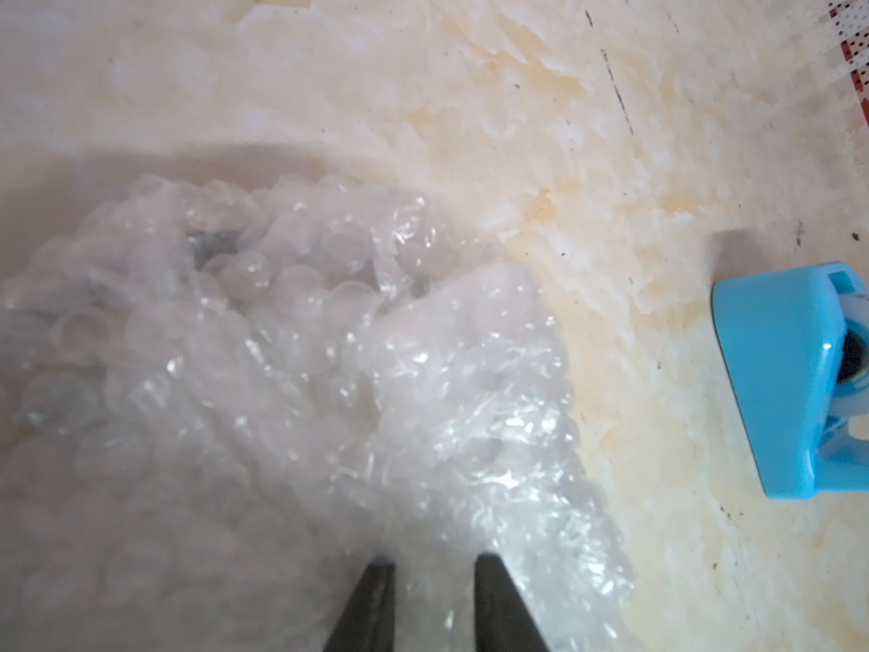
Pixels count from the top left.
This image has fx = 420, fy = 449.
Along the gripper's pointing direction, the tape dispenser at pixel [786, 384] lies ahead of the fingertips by 0.10 m.
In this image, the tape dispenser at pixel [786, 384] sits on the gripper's right.
